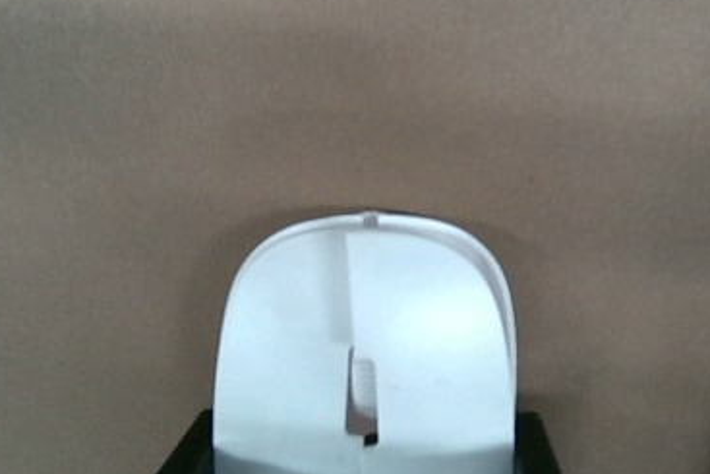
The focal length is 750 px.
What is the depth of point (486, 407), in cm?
13.0
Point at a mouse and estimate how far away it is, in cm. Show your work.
Location: (364, 430)
Opposite edges: (213, 431), (513, 431)
Apparent size = 513 - 213 = 300 px
Physical size: about 5.3 cm
Depth = focal length * physical size / apparent size = 750 * 5.3 / 300 = 13.2 cm
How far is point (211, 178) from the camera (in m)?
0.145
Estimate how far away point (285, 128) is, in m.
0.143
